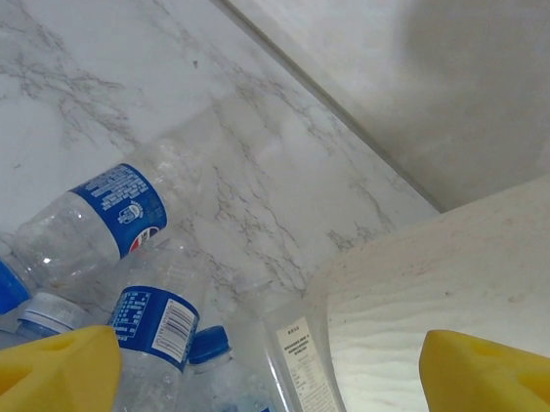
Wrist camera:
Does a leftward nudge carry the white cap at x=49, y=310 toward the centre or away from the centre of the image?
away from the centre
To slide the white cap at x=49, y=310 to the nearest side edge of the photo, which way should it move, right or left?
left
